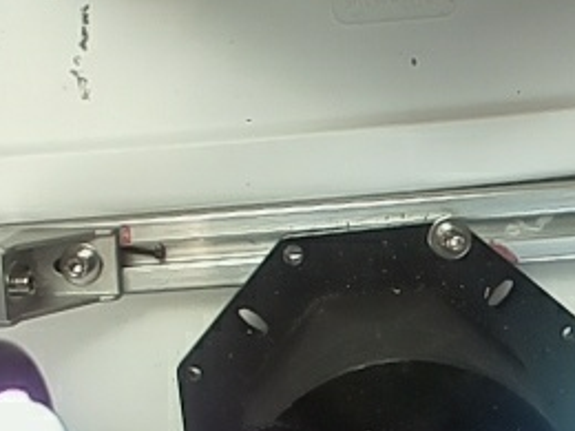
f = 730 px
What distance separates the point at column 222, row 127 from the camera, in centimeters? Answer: 28.8 centimeters
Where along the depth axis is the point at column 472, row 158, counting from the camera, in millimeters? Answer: 284 millimeters
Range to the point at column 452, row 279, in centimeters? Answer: 27.2 centimeters
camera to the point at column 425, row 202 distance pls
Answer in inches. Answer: 11.3 inches
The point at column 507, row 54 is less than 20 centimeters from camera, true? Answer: No
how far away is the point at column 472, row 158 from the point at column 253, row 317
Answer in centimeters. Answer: 10.4 centimeters
